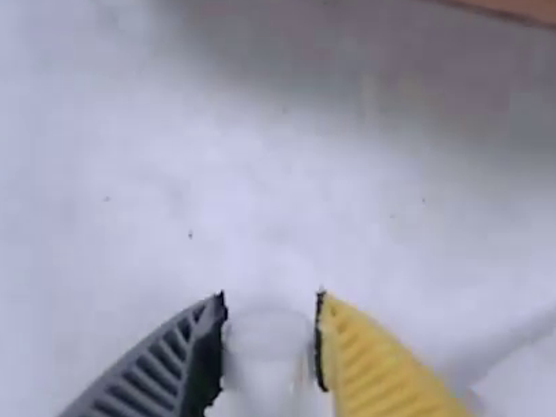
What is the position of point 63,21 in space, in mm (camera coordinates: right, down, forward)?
(-49, -43, 144)

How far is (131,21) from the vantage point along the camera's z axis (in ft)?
0.464

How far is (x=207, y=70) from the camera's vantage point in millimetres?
143

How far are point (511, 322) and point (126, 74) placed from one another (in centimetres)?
11.3

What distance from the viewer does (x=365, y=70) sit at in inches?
5.42

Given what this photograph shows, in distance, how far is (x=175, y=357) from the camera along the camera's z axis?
0.111m

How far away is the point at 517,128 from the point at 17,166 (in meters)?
0.123

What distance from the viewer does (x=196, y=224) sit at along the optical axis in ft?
0.520

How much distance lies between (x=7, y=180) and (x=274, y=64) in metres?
0.077

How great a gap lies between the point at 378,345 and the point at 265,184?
5.2 cm

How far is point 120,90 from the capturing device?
0.148 m

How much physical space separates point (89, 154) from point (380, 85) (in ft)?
0.242

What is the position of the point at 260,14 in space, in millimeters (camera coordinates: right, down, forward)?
(-4, -43, 137)

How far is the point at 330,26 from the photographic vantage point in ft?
0.444

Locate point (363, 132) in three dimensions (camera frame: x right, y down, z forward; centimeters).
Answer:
(2.0, -1.8, 14.3)

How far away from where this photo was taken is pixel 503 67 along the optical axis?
0.436 ft

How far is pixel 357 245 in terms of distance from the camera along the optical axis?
0.505 feet
